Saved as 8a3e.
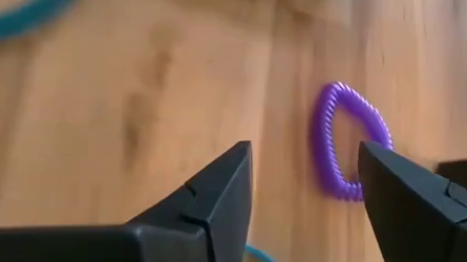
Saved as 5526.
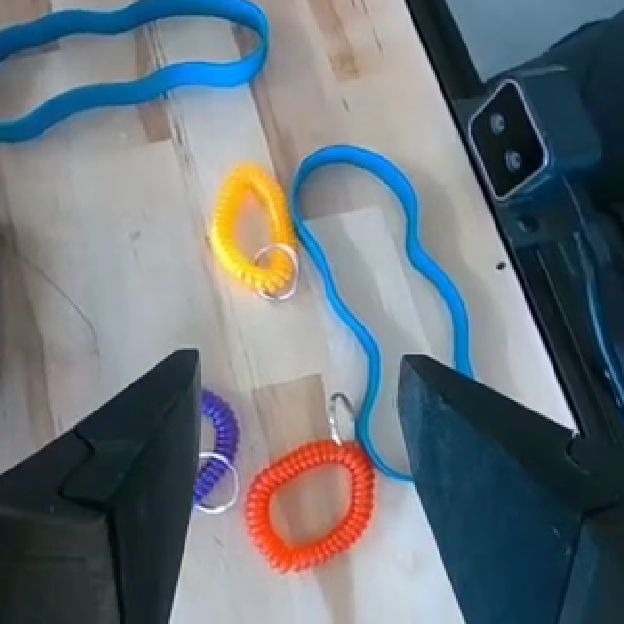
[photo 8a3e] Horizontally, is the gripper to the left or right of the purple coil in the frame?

left

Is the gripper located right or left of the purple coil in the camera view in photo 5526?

right

